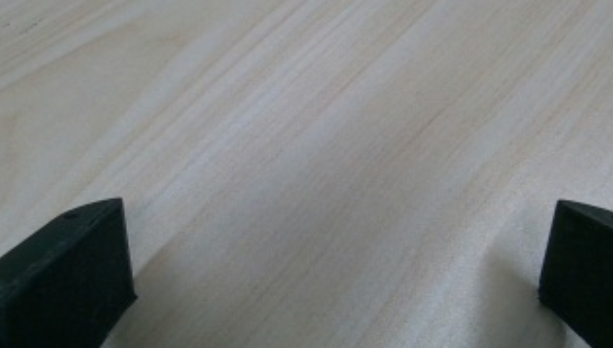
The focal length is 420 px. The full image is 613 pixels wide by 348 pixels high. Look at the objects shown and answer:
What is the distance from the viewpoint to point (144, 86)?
0.407 ft

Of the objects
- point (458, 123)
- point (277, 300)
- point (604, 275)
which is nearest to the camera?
point (604, 275)

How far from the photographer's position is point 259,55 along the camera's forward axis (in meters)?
0.130

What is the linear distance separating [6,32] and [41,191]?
6.2 centimetres

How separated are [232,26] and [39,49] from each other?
0.197 feet

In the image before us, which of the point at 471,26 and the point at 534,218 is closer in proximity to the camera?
the point at 534,218

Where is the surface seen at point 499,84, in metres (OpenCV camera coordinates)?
(0.057, -0.027, 0.127)

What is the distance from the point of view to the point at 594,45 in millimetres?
135

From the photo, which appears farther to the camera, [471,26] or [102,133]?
[471,26]

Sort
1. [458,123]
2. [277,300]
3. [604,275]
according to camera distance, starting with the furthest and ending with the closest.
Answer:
1. [458,123]
2. [277,300]
3. [604,275]

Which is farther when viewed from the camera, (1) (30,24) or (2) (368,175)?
(1) (30,24)

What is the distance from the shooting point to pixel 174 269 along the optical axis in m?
0.099

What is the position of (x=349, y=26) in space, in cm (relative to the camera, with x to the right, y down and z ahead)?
(1.4, -4.7, 13.7)

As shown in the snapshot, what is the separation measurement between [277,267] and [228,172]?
29mm

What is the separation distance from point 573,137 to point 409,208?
0.174 ft

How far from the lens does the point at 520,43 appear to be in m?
0.135

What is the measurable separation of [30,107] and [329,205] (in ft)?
0.296

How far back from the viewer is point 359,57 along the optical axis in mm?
131

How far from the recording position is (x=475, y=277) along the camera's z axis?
0.100 m

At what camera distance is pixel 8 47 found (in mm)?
130

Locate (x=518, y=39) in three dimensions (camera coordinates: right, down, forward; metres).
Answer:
(0.067, -0.042, 0.136)

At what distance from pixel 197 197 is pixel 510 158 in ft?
0.277

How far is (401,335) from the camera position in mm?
93
